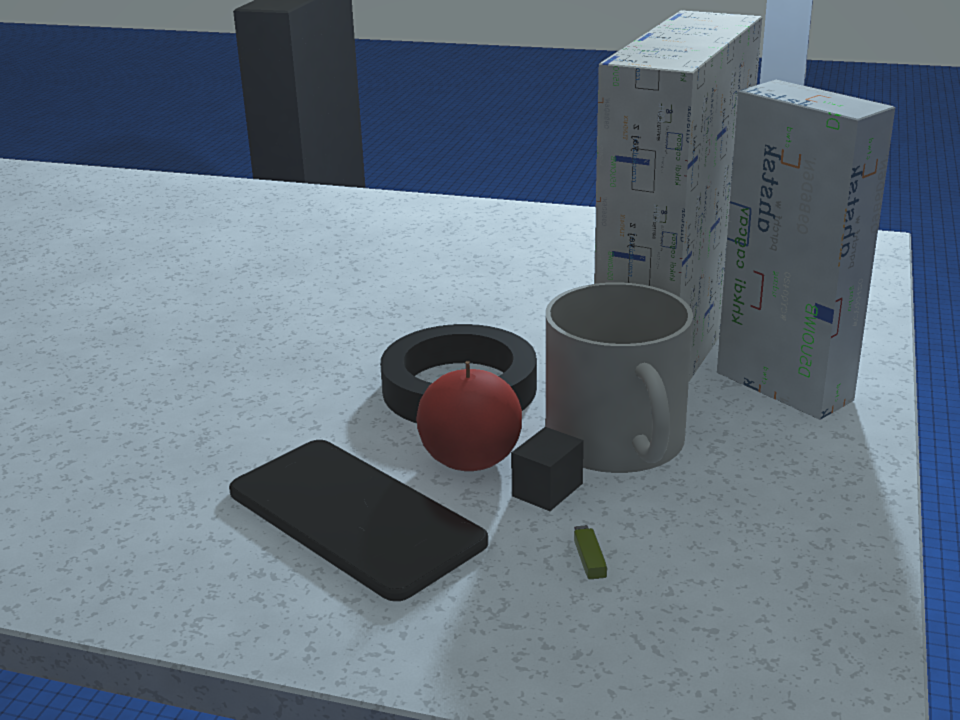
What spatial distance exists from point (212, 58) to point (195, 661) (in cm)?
501.3

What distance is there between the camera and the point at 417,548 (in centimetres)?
66.5

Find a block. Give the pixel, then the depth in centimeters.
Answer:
(547,468), 69.4 centimeters

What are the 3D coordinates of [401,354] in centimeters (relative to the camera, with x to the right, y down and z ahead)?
(-5.5, -0.4, 83.6)

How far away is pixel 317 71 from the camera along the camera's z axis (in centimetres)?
264.6

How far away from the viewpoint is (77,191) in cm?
122.3

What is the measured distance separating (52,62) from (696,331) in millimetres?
5062

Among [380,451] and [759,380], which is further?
[759,380]

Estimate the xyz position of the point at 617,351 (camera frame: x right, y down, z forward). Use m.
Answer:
(0.080, -0.005, 0.702)

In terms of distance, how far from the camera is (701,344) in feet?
2.794

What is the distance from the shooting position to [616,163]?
75.3 cm

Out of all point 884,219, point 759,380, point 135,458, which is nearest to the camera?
point 135,458

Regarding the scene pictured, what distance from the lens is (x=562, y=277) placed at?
1004 mm

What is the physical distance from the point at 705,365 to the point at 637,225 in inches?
5.71

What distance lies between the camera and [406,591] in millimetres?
635

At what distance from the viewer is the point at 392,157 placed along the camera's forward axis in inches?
157.74

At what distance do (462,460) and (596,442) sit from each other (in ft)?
0.274

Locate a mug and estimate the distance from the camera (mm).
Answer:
[619,376], 710 mm

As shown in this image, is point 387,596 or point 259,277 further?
point 259,277
